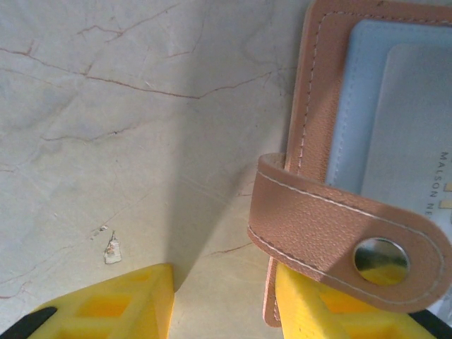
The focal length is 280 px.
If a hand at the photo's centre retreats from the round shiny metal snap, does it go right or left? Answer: left
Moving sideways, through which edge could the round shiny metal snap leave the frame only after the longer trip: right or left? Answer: left
